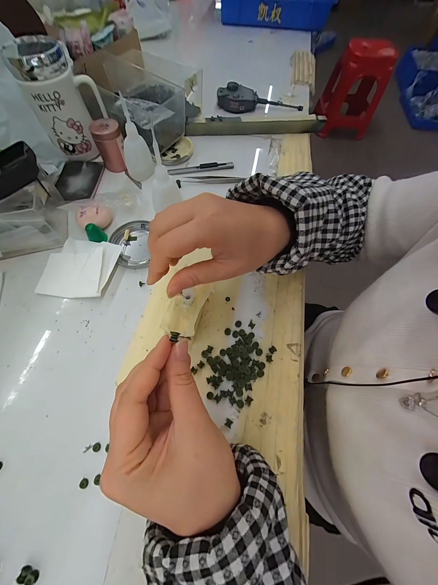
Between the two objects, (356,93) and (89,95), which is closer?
(89,95)

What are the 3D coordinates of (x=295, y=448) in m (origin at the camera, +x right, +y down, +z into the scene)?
(0.073, 0.152, 0.219)

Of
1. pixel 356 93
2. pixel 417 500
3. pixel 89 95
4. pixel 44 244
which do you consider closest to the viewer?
pixel 417 500

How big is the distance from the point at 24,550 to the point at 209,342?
227mm

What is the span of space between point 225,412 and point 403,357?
16.7cm

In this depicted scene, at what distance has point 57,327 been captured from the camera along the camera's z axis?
25.3 centimetres

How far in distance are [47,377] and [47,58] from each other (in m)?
0.41

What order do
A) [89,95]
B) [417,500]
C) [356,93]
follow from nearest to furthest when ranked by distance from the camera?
[417,500], [89,95], [356,93]

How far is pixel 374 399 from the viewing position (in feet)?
0.63

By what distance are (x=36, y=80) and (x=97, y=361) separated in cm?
38.2

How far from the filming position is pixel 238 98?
44.0 cm

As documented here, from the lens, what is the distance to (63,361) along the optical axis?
9.37 inches

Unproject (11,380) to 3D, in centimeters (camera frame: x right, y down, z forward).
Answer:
(-22.5, 9.4, 22.7)

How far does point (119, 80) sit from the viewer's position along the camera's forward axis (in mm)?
388

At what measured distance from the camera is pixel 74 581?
0.17 m

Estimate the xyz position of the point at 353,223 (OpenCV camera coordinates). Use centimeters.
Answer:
(15.5, -8.0, 25.3)

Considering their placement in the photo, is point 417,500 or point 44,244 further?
point 44,244

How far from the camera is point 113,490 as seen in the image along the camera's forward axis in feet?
0.38

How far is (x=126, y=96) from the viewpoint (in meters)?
0.41

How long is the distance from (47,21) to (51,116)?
0.755ft

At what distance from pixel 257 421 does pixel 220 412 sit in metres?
0.04

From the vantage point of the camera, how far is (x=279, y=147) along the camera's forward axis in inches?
16.33

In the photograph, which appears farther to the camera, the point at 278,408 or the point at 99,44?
the point at 99,44
